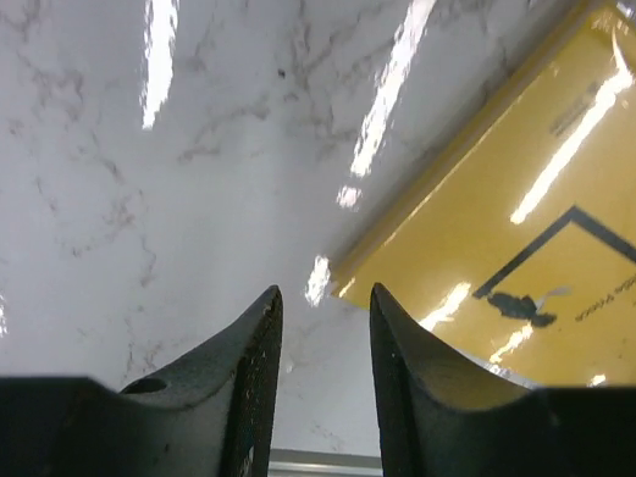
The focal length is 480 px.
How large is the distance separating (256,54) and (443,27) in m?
0.063

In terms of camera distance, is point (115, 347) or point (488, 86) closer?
point (488, 86)

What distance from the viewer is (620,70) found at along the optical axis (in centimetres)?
15.6

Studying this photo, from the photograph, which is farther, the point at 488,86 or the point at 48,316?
the point at 48,316

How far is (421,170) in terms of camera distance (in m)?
0.192

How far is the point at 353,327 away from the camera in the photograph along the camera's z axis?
0.822ft

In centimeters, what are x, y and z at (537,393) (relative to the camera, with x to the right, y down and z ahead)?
(1.6, 1.1, 3.4)

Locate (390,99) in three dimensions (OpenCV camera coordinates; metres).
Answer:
(0.026, -0.051, 0.173)

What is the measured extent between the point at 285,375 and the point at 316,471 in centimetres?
11.7

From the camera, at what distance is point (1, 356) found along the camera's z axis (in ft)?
0.817

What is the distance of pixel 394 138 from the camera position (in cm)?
18.3

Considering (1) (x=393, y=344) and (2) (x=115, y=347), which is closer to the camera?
(1) (x=393, y=344)

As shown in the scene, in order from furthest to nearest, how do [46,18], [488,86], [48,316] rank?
[48,316] > [488,86] > [46,18]

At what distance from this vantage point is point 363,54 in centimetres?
16.2

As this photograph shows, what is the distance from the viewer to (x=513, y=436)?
3.9 centimetres

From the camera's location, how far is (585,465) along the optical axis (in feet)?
0.101

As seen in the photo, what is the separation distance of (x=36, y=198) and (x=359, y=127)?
13.0 cm

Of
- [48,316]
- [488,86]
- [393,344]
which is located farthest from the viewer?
[48,316]

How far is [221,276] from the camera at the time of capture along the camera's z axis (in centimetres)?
22.2

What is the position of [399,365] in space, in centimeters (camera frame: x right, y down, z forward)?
(1.5, 2.3, 8.7)

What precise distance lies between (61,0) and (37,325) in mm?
157

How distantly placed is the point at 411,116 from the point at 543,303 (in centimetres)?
11.6

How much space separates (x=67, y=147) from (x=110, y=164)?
0.016 meters
